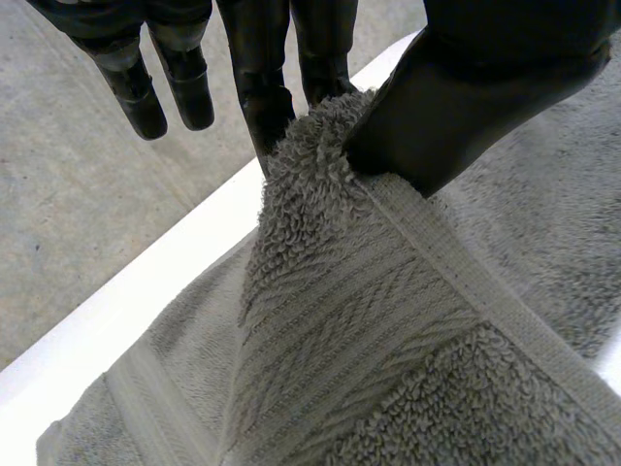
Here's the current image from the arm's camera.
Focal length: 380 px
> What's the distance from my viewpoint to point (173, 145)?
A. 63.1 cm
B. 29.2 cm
A
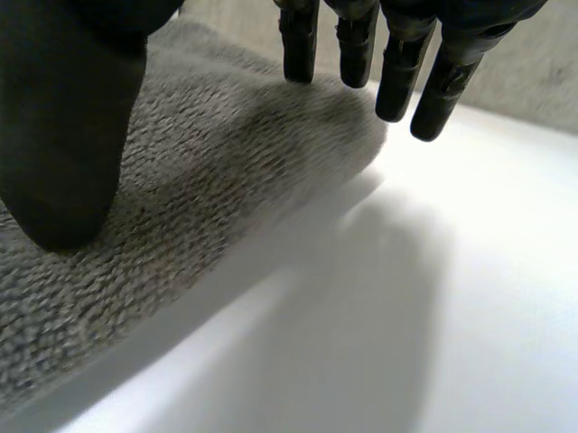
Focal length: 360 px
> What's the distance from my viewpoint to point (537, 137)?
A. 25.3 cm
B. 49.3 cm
B
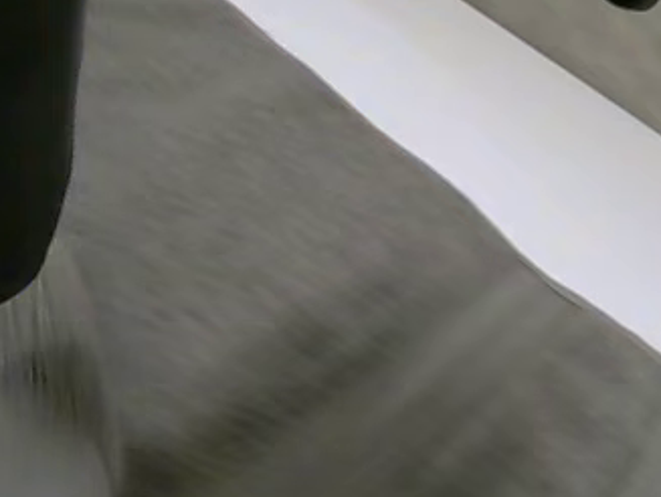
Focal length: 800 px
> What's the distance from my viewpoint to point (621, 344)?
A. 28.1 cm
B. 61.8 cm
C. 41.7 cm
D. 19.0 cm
C
